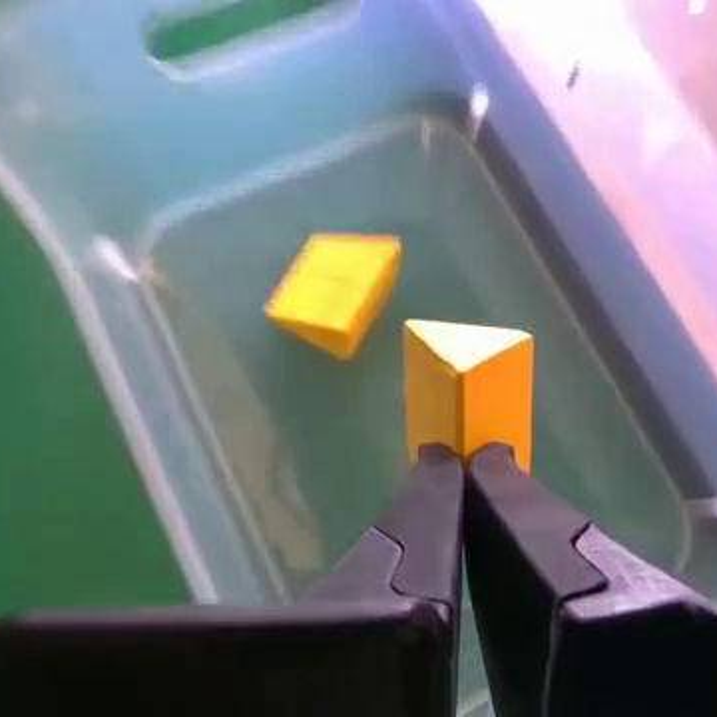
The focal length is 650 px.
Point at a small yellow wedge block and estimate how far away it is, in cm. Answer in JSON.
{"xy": [467, 385], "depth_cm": 10.0}
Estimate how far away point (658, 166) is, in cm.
22.5
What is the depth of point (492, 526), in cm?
7.9
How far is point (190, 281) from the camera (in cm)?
19.8
